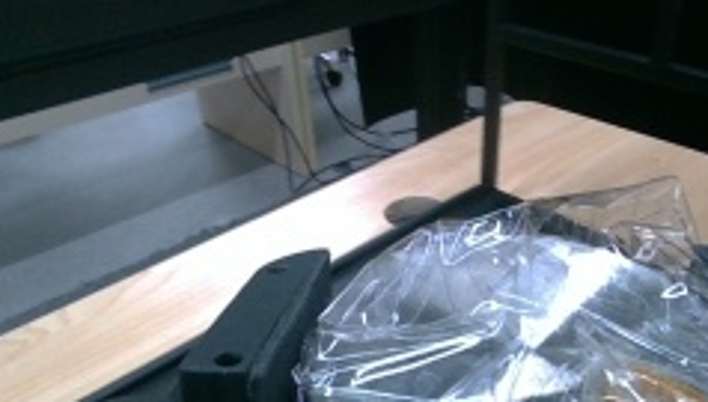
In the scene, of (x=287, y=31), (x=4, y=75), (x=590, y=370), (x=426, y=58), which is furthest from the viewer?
(x=426, y=58)

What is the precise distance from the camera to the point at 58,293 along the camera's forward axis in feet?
5.25

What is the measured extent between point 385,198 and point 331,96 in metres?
1.89

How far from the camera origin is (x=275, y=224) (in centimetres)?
53.0

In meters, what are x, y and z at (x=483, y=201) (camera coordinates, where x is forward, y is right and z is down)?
(0.505, 0.103, 0.000)

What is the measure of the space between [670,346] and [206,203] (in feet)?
6.26

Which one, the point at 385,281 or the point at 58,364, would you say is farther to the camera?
the point at 58,364

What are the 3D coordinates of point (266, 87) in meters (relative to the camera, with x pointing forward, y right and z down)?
(1.987, -0.248, -0.327)

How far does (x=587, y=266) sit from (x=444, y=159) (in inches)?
20.97

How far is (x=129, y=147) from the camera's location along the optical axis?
2.30 metres

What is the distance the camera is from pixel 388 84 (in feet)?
5.23

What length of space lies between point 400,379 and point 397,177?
0.51 m

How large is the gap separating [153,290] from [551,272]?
417mm

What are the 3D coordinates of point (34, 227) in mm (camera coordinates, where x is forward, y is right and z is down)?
(1875, -853, 78)

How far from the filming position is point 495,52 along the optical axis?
44.1 cm

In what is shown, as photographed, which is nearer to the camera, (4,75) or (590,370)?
(590,370)

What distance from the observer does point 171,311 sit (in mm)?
442

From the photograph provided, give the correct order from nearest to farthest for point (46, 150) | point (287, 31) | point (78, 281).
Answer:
point (287, 31), point (78, 281), point (46, 150)

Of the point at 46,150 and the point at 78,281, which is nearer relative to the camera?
the point at 78,281

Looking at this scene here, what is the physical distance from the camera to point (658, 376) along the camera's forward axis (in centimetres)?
6.9

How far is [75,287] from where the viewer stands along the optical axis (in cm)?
161.2

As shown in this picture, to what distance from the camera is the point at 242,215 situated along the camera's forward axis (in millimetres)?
1856

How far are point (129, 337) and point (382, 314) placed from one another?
1.224 ft
